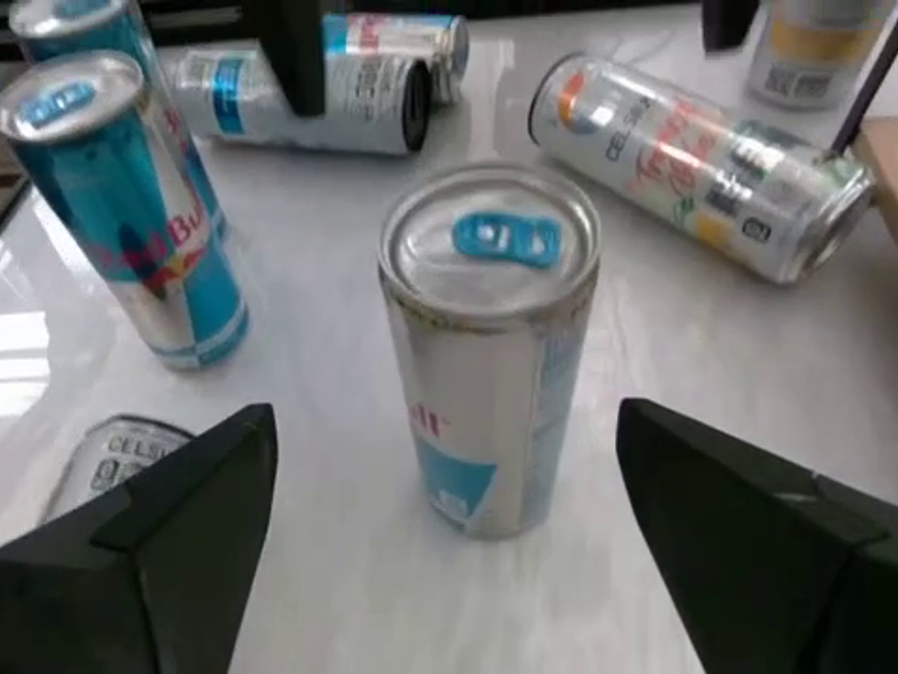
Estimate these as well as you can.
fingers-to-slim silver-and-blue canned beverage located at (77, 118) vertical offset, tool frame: up 52mm
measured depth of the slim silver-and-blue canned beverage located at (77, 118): 198mm
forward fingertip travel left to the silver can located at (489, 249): 43mm
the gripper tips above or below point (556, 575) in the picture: above
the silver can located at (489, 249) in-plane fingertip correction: right 13mm and up 24mm
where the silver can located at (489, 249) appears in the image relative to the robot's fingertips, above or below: above
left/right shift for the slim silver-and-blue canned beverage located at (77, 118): left 113mm
